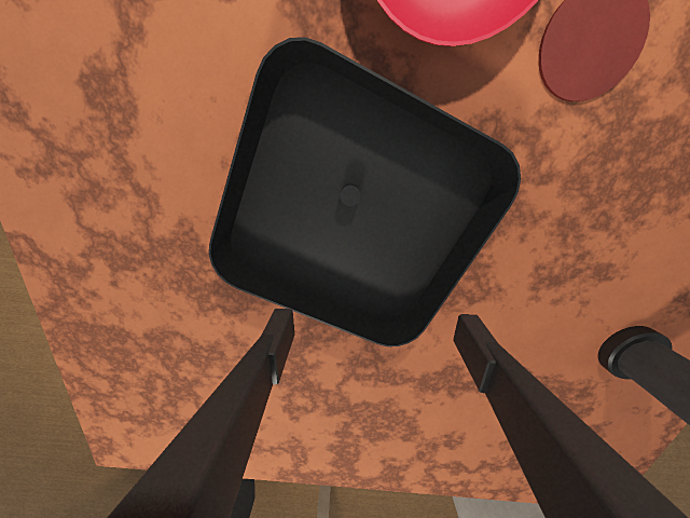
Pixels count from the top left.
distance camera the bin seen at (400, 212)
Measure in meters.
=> 0.326 m.
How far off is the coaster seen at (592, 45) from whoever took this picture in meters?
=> 0.260 m.
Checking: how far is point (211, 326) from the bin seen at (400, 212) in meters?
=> 0.340 m.
